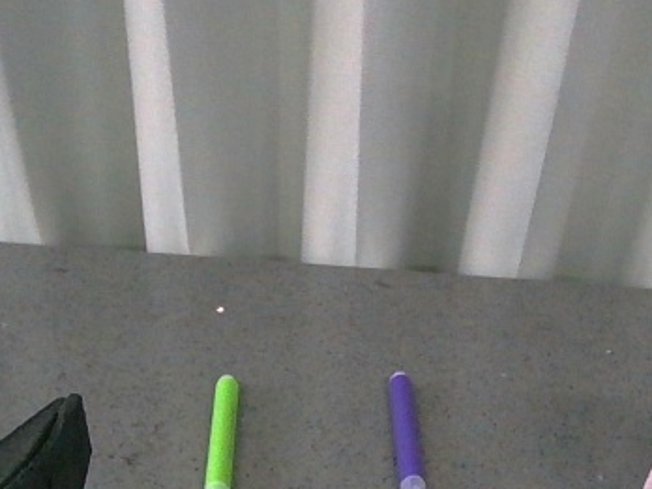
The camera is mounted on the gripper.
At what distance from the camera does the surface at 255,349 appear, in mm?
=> Close to 569 millimetres.
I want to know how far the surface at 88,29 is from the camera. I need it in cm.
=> I'd say 62.2 centimetres.
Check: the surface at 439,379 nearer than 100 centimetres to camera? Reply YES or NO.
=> YES.
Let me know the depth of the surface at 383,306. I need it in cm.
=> Its depth is about 62.9 centimetres.
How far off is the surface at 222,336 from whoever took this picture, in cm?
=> I'd say 58.1 centimetres.
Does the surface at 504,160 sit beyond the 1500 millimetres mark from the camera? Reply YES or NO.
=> NO.
